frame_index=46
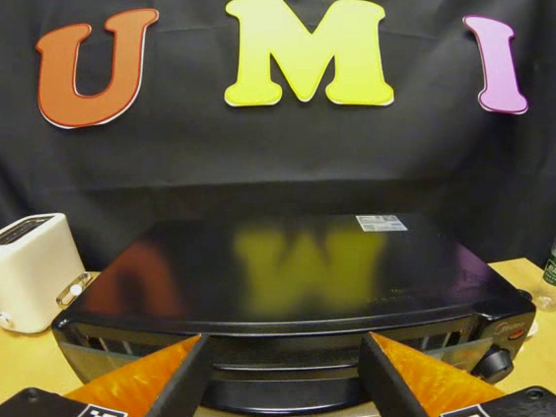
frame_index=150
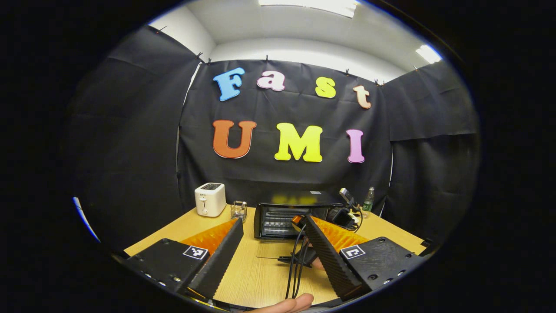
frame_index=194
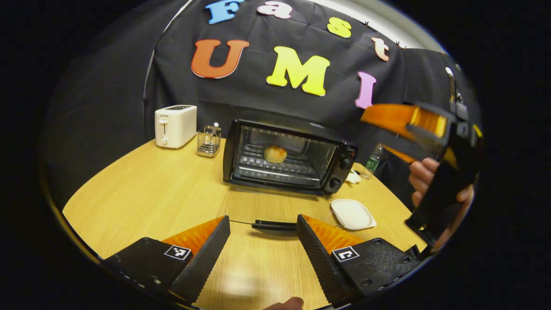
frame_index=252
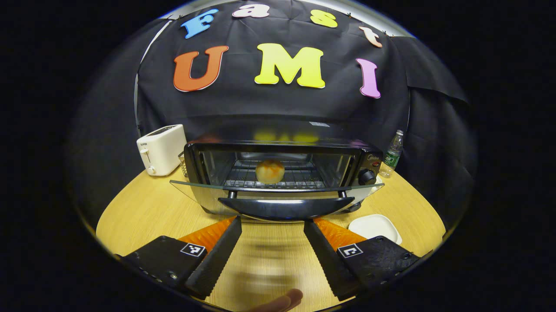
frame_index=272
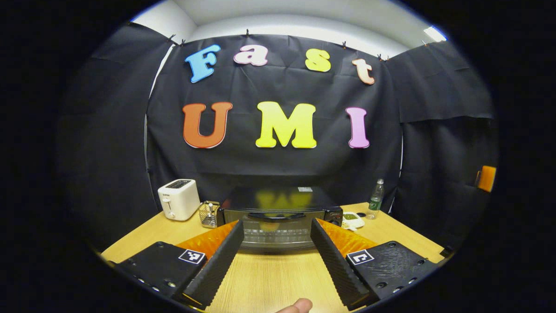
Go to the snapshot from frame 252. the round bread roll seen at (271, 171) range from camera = 28.0cm
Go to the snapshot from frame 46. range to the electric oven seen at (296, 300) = 17.5cm
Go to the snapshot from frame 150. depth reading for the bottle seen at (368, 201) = 58.8cm
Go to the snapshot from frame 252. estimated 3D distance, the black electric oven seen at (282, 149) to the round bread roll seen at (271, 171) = 12.1cm
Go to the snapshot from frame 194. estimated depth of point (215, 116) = 67.9cm
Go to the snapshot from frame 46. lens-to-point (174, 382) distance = 9.5cm
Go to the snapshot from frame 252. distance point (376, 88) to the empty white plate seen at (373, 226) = 75.5cm
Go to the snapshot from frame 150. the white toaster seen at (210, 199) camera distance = 55.7cm
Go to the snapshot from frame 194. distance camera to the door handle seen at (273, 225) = 23.1cm
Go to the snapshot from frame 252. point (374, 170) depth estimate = 18.5cm
